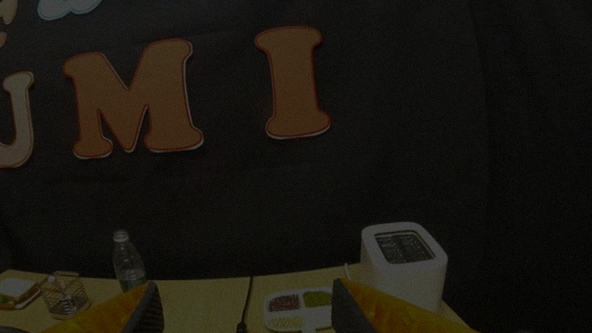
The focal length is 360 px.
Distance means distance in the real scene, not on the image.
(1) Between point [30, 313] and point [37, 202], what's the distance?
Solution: approx. 0.384 meters
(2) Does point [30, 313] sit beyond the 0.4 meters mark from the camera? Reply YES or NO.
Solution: YES
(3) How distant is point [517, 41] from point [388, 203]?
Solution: approx. 0.616 meters
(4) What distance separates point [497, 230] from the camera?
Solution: approx. 0.875 meters
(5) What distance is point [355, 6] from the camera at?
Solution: approx. 0.825 meters
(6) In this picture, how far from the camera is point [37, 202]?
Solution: approx. 0.795 meters
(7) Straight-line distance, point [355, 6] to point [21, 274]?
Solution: approx. 1.275 meters
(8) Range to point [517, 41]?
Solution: approx. 0.765 meters
